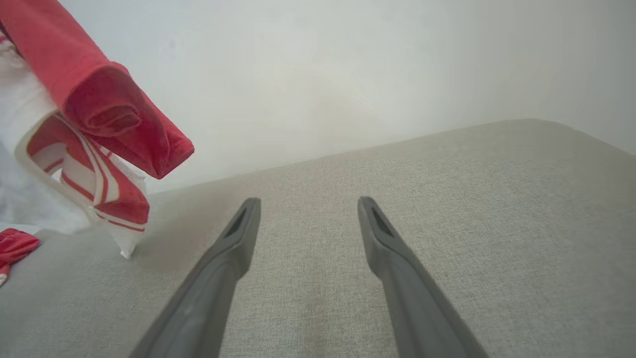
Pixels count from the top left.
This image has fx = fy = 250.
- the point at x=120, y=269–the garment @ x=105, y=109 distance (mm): 210
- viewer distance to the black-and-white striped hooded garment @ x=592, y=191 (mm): not in the image
